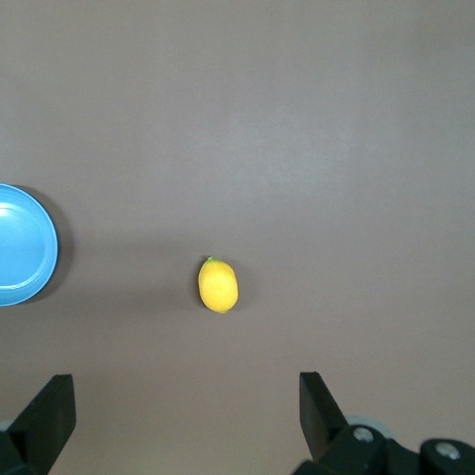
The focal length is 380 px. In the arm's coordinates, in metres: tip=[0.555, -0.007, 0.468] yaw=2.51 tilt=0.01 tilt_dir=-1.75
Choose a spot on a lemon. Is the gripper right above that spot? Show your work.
Lemon: pixel (216, 279)
Where the gripper would land: (204, 244)
Offset right in the image ≈ 0.018 m
Offset up in the image ≈ -0.045 m
Image right, in the arm's axes = (cos(yaw), sin(yaw)) = (cos(2.51), sin(2.51)) = (-0.807, 0.590)
Image up, in the arm's axes = (-sin(yaw), cos(yaw)) = (-0.590, -0.807)
Move = offset right × image right + offset up × image up = 0.018 × (-0.807, 0.590) + (-0.045) × (-0.590, -0.807) = (0.012, 0.047) m
Target = tip + move = (0.555, -0.007) + (0.012, 0.047) = (0.567, 0.040) m
Distance to move = √(0.012² + 0.047²) = 0.049 m
Lined up (within 0.02 m)? 0.049 ≥ 0.02, so no
